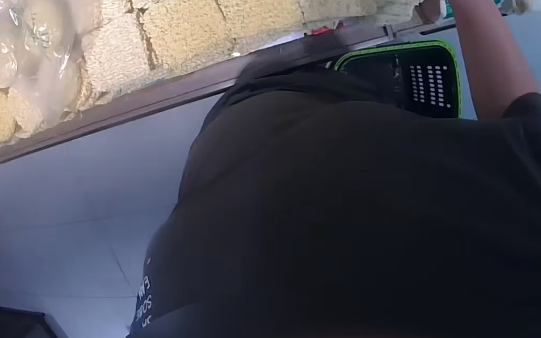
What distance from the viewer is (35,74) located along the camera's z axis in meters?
0.440

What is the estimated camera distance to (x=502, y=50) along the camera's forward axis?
0.282m

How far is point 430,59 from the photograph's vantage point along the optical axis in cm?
107.9

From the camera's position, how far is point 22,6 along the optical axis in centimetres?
36.3

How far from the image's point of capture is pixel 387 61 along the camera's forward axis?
128.8 cm

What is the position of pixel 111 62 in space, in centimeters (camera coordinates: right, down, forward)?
(-26.6, -17.1, 47.3)

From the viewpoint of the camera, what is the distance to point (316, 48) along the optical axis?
733 mm

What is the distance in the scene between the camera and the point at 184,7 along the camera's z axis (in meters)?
0.447

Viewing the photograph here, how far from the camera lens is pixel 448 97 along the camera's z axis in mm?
1022

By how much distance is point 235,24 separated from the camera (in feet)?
1.485
